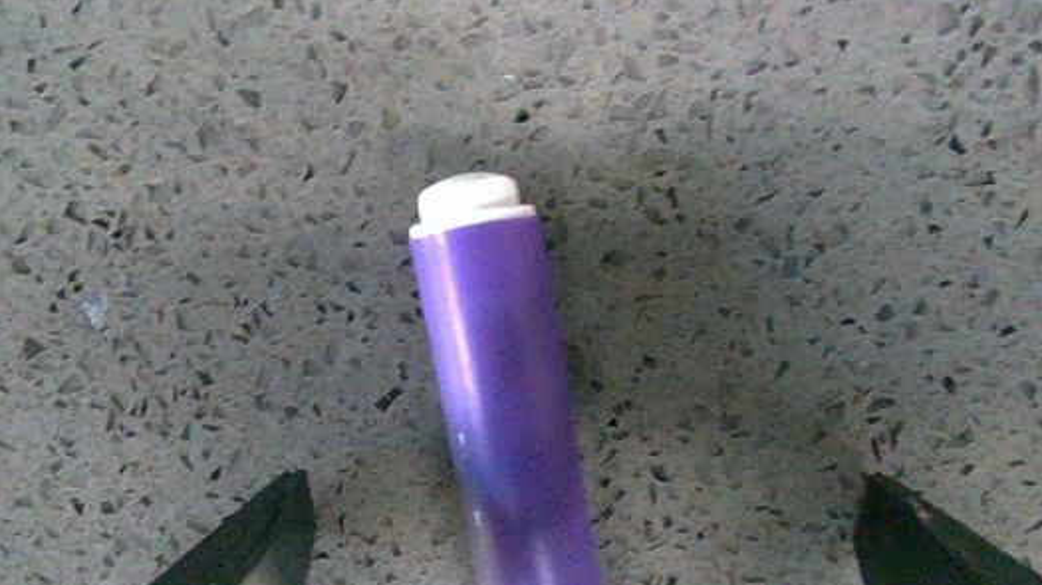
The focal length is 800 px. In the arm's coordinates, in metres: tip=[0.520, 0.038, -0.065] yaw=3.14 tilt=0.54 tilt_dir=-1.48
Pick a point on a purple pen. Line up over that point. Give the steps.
Purple pen: at (524, 530)
Going straight down, the gripper lands at: (573, 507)
Gap right in the picture ≈ -0.006 m
Gap up in the picture ≈ -0.001 m
Picture right, in the arm's axes = (cos(yaw), sin(yaw)) = (cos(3.14), sin(3.14)) = (-1.000, 0.002)
Picture up, in the arm's axes = (-sin(yaw), cos(yaw)) = (-0.002, -1.000)
Move = gap right × picture right + gap up × picture up = -0.006 × (-1.000, 0.002) + (-0.001) × (-0.002, -1.000) = (0.006, 0.001) m
Target = tip + move = (0.520, 0.038) + (0.006, 0.001) = (0.526, 0.039) m
Length of the move = √(0.006² + 0.001²) = 0.006 m
Lined up before moving (within 0.02 m)? 0.006 < 0.02, so yes
